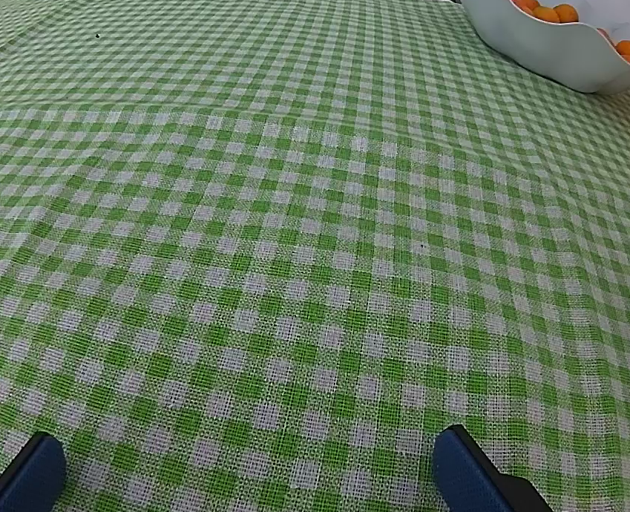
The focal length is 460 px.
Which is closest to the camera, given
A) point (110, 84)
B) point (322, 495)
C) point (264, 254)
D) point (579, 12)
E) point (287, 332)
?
point (322, 495)

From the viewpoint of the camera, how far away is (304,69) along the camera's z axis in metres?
0.264

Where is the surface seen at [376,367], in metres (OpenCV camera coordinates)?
(0.019, 0.033, 0.134)

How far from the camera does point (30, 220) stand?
0.529 ft

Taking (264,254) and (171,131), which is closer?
(264,254)

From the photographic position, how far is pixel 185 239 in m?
0.161

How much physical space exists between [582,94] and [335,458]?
0.350 metres

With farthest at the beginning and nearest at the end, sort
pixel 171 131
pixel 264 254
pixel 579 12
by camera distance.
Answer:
pixel 579 12
pixel 171 131
pixel 264 254

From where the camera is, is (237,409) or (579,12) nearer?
(237,409)

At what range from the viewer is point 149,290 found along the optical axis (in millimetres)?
144

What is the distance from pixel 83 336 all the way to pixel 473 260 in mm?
141

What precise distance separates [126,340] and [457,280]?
0.115 meters

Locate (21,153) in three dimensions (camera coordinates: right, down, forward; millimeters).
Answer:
(-144, -56, 192)

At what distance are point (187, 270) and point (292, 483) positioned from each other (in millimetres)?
79

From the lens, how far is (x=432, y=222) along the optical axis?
18.0 cm

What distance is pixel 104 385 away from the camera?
11.9 centimetres

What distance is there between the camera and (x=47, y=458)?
0.291 ft

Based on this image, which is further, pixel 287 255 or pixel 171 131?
pixel 171 131

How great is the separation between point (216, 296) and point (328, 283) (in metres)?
0.038

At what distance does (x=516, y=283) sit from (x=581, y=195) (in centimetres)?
9.3

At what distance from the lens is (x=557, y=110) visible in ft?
0.921

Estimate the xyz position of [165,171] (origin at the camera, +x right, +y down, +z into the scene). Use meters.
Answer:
(-0.063, -0.037, 0.186)

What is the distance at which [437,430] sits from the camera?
122 mm
